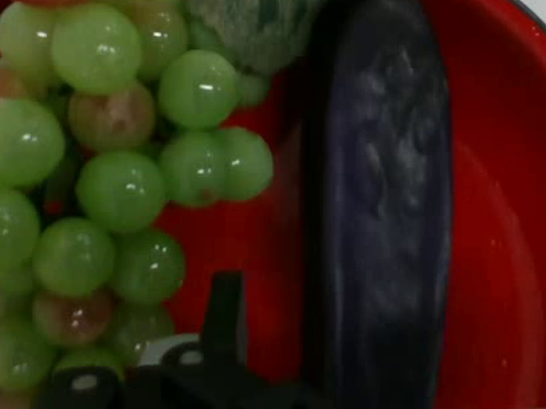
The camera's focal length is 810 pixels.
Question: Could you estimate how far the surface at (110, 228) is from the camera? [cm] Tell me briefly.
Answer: Roughly 19.3 centimetres.

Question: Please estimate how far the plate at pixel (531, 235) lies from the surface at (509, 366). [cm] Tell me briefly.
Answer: Around 4.1 centimetres, point to point.

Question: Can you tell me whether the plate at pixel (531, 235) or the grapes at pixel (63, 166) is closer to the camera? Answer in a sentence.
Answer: The nearer one is the grapes.

